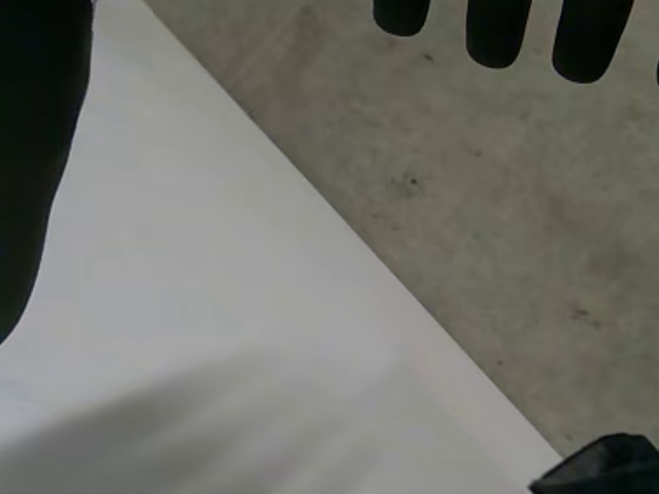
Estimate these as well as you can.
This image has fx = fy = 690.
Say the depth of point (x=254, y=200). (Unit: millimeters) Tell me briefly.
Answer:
Roughly 534 millimeters from the viewpoint.
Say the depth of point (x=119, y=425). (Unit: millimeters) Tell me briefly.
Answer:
Roughly 249 millimeters from the viewpoint.
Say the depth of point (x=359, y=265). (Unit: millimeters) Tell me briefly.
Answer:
Roughly 612 millimeters from the viewpoint.
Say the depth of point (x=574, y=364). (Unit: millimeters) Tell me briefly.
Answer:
Roughly 629 millimeters from the viewpoint.
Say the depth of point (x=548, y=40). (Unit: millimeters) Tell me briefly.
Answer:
Roughly 624 millimeters from the viewpoint.
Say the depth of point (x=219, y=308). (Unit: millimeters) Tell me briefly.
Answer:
Roughly 365 millimeters from the viewpoint.
